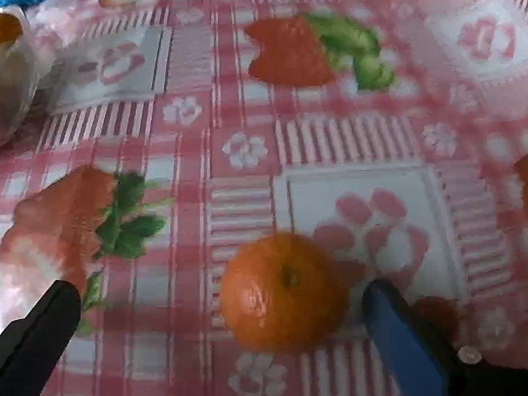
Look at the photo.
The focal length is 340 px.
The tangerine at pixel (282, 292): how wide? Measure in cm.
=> ~3.7 cm.
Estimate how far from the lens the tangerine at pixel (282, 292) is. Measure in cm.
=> ~8.7 cm.
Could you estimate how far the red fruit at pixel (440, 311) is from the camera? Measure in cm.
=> ~10.3 cm.
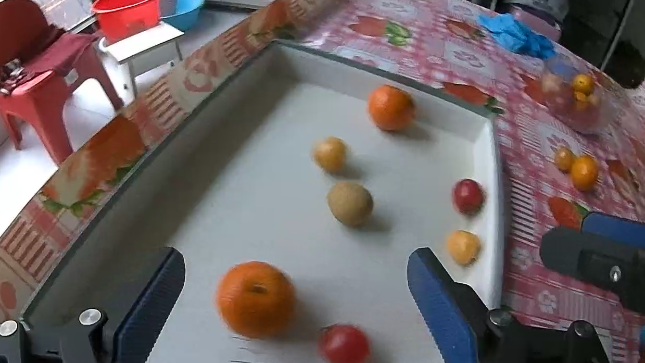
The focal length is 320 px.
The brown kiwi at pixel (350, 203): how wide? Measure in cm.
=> ~2.8 cm.
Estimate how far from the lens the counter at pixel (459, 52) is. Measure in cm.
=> ~38.2 cm.
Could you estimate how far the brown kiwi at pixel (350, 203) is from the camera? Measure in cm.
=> ~18.0 cm.
